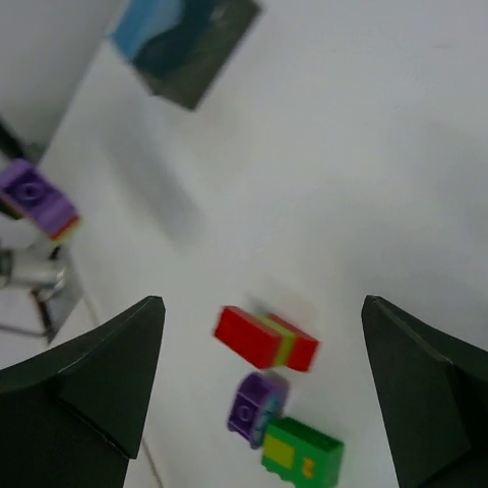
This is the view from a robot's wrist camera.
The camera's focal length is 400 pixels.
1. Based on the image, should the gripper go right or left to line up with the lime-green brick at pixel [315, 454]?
Right
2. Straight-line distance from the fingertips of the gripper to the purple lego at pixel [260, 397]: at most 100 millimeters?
No
